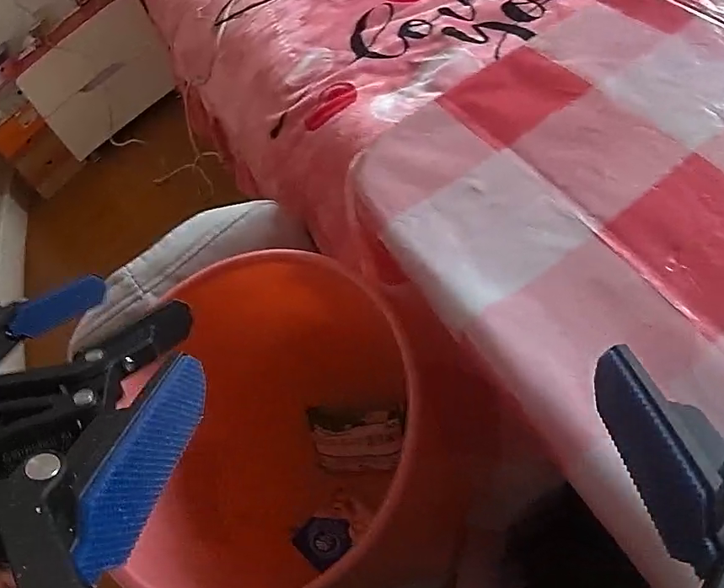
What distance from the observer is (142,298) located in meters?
0.411

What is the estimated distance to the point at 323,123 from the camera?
0.413m

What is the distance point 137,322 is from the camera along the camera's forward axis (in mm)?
188

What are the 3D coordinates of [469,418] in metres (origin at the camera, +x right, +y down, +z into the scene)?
(0.054, 0.066, 0.262)

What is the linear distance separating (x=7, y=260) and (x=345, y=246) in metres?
1.581

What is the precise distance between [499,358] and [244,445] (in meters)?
0.313

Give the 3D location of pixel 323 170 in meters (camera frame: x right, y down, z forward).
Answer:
(-0.032, -0.098, 0.407)

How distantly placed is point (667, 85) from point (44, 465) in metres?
0.241

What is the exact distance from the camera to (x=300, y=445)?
463mm

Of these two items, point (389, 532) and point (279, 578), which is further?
point (279, 578)

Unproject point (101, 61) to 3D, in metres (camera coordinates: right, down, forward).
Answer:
(-0.892, -0.732, 1.456)

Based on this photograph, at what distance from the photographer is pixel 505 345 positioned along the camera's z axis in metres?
0.154

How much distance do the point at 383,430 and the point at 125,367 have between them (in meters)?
0.292

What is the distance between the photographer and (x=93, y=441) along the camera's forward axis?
0.276ft

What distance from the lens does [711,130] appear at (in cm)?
15.9

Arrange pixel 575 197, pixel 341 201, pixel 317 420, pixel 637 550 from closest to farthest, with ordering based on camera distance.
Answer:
pixel 637 550 → pixel 575 197 → pixel 341 201 → pixel 317 420

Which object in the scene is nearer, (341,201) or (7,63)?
(341,201)

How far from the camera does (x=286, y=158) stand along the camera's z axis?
1.521ft

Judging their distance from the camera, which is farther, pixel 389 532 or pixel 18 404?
pixel 389 532

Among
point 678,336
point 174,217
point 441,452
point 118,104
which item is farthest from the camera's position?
point 118,104

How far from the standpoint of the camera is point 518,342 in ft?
0.501

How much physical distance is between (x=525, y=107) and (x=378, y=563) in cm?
21.5

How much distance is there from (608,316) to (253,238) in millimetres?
331
